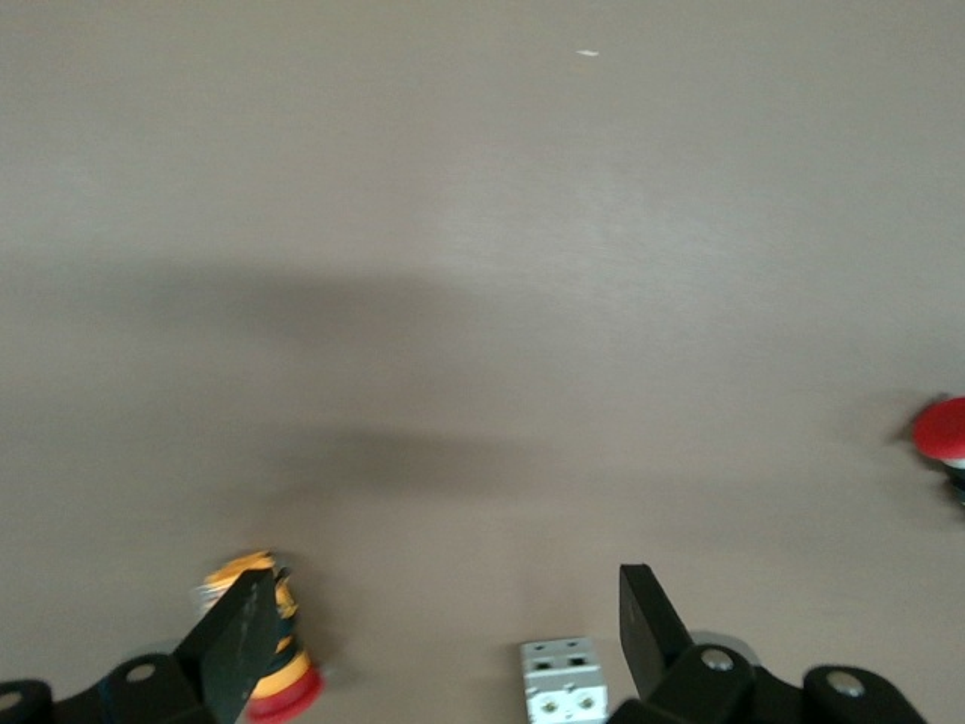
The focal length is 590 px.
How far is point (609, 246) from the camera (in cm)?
28.1
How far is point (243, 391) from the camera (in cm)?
28.8
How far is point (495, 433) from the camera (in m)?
0.294
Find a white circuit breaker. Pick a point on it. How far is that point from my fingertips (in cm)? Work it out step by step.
Where the fingertips would meet: pixel (447, 576), depth ~ 16.4 cm
White circuit breaker: pixel (564, 682), depth ~ 27.7 cm
Ahead = object depth - fingertip depth = 27.7 - 16.4 = 11.3 cm
Right of the fingertips ~ 4.8 cm
Down from the fingertips ~ 9.2 cm
Straight-line distance = sqrt(ahead**2 + right**2 + down**2) = sqrt(11.3**2 + 4.8**2 + 9.2**2) = 15.3 cm
